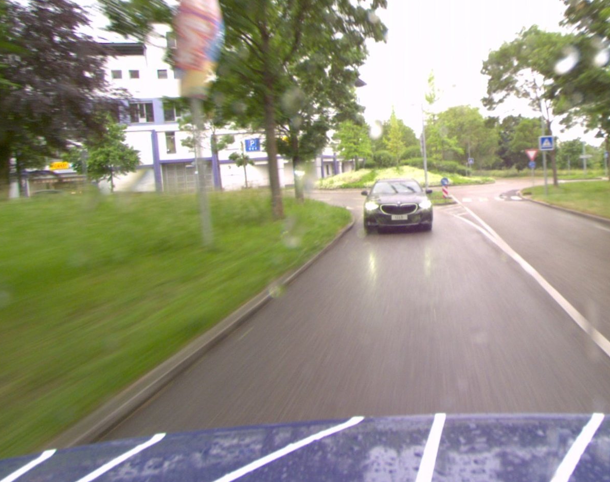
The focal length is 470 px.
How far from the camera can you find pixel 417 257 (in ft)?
30.3

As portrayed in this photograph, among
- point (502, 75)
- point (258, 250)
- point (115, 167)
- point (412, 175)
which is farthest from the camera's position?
point (115, 167)

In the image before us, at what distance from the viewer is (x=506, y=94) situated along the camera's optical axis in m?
29.9

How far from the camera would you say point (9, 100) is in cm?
2508

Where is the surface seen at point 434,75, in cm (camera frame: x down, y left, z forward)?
(-1842, -1437, 4912)

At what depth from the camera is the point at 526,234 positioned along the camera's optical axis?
433 inches

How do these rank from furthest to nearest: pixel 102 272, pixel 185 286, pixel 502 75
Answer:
pixel 502 75
pixel 102 272
pixel 185 286

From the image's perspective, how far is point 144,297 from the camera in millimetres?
6780

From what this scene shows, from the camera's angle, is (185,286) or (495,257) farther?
(495,257)

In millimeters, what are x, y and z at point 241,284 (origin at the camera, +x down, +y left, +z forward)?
(584, 772, 7345)

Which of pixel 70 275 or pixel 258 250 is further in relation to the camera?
pixel 258 250

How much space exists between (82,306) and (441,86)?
49.6 m

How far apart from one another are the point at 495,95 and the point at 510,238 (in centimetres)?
2306

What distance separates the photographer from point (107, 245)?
925cm

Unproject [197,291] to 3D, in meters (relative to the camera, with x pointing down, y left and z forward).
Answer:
(0.65, 1.33, 7.26)

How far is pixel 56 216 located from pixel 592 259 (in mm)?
11030

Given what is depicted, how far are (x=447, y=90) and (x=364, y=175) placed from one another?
1514 centimetres

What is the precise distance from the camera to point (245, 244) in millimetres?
11108

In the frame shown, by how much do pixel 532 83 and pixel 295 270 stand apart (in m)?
31.7

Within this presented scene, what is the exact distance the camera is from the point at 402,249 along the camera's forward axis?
10.3 metres

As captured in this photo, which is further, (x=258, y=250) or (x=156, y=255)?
(x=258, y=250)

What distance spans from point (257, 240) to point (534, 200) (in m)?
16.8

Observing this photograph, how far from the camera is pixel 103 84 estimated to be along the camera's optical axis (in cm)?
2948
